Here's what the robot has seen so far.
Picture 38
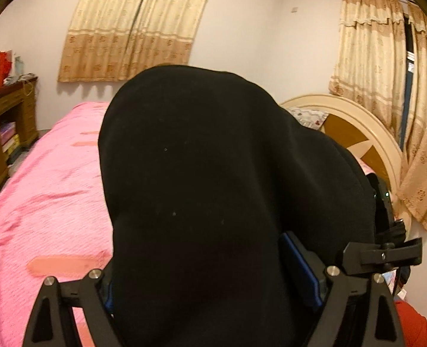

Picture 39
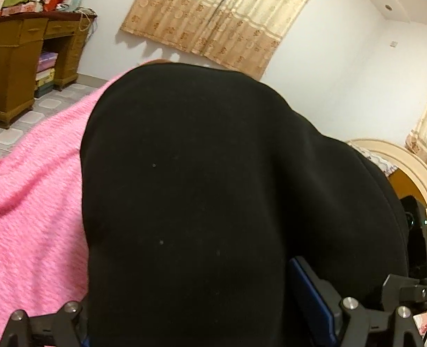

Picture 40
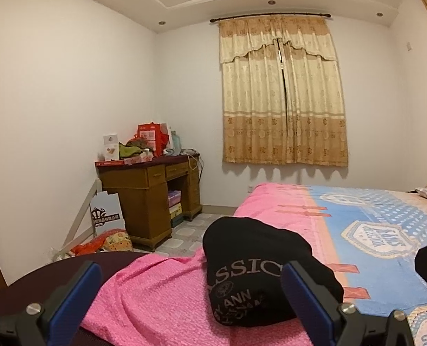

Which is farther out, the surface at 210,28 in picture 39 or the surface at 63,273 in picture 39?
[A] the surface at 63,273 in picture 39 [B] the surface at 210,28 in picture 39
B
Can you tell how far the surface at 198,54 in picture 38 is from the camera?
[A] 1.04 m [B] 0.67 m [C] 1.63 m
C
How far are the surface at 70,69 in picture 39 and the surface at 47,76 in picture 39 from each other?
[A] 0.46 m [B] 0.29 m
B
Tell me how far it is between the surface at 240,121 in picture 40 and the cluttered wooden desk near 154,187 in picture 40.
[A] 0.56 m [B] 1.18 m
B
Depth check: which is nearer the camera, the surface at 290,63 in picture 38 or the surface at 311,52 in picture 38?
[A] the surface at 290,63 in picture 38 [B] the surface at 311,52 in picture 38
B
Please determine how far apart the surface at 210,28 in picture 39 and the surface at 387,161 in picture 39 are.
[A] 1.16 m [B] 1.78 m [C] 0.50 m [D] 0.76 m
B
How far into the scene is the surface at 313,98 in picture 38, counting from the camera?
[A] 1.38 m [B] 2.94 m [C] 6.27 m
A
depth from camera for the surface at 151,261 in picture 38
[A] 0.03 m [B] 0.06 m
B
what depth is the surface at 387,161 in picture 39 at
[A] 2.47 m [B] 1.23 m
B
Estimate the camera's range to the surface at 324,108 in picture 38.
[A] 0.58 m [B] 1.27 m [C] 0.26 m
B
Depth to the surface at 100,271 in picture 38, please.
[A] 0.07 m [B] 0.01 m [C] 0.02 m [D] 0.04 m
A
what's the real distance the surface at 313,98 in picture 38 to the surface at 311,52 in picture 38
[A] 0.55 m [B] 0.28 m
A
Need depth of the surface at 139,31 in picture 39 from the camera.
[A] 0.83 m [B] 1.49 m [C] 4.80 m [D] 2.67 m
B
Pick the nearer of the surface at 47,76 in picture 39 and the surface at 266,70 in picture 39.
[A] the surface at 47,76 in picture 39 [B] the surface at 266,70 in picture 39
A
